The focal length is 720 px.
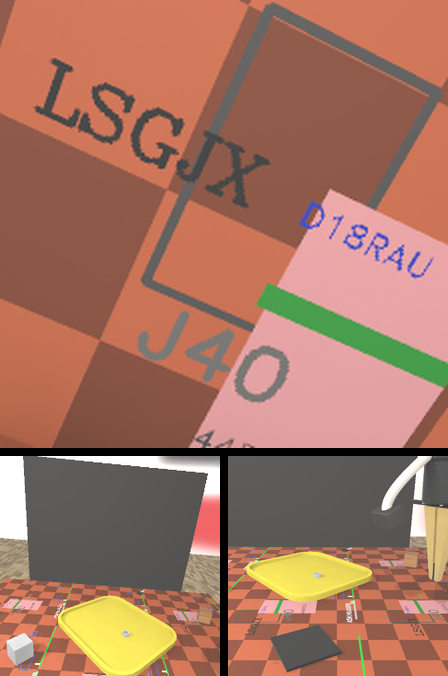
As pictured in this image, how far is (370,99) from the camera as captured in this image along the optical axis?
15.4cm

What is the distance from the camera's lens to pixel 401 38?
150 mm

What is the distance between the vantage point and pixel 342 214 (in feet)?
0.538

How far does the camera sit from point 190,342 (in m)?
0.179

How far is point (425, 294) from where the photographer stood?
0.169 m

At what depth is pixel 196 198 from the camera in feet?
0.543

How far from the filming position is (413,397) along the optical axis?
7.08 inches

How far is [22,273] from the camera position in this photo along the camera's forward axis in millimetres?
176
